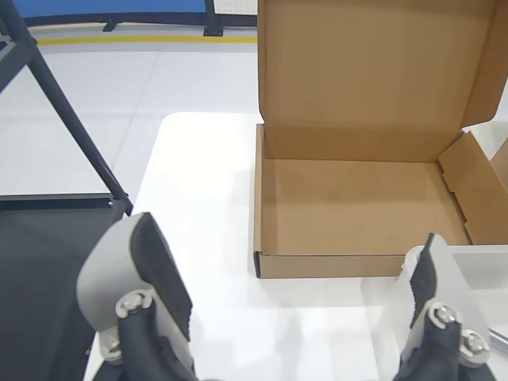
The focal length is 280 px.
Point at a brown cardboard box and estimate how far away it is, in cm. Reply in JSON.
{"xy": [391, 20], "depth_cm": 33.8}
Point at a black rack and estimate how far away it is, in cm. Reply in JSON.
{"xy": [0, 338], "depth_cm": 46.2}
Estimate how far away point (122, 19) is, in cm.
201.1
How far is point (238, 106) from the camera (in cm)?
160.7
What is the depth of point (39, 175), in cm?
123.3
